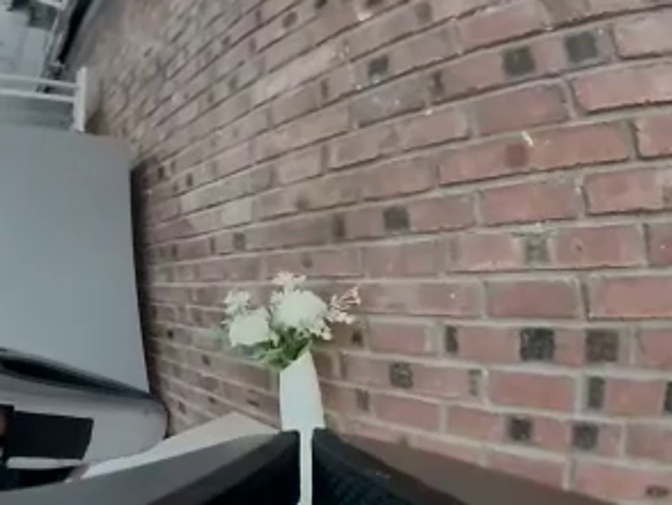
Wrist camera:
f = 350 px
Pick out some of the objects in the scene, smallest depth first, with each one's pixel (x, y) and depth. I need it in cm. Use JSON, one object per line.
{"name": "white flower bouquet", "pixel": [292, 320], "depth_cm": 49.0}
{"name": "white vase", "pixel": [301, 402], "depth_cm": 53.3}

